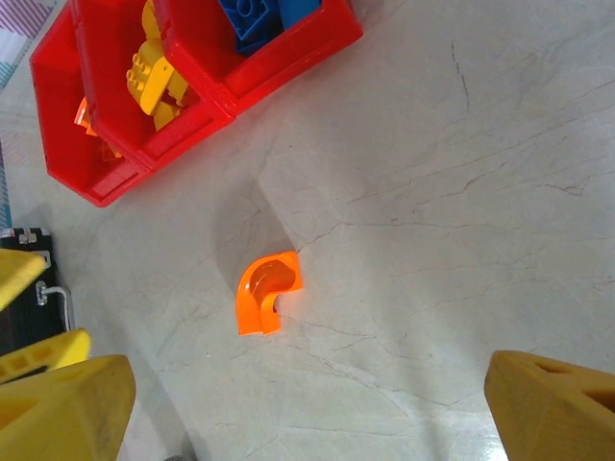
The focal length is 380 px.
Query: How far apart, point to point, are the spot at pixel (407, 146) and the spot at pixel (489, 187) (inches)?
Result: 2.3 in
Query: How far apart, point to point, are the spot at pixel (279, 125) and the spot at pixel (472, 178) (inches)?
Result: 6.3 in
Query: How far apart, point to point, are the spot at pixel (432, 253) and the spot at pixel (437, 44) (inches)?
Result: 5.2 in
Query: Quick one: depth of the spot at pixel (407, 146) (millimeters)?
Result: Estimated at 250 mm.
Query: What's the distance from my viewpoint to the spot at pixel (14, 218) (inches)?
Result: 27.8 in from the camera.
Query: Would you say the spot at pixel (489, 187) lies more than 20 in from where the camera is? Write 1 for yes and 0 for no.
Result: 0
